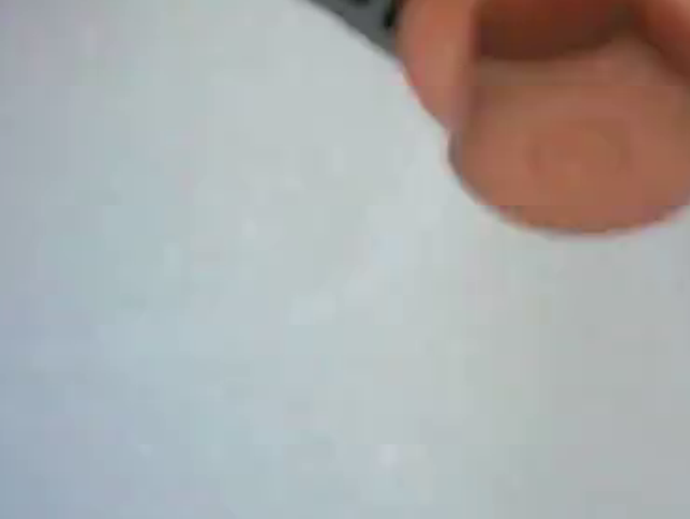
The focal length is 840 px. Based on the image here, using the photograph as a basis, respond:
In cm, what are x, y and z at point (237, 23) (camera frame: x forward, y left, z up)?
(13.2, 1.7, 3.7)

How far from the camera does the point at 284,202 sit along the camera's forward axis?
0.480ft

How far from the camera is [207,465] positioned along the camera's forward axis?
175 millimetres

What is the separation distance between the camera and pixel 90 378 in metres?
0.166

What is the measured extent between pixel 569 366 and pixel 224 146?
3.00 inches

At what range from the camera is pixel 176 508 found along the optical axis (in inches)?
7.13

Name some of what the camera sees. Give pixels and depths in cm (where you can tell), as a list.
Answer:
- sheet (150,415): 17.0 cm
- bolt (588,79)

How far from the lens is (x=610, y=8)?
0.068m

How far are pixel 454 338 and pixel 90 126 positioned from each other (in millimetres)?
75

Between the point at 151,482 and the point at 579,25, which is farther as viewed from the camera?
the point at 151,482

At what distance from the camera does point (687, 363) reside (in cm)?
15.8

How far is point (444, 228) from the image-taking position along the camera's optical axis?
147mm

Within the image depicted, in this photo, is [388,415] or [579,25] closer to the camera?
[579,25]

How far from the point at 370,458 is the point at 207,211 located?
0.204 ft

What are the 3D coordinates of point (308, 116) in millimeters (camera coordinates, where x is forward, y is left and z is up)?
(139, 6, 23)

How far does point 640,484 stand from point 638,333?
0.037 metres

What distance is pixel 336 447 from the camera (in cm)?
17.1
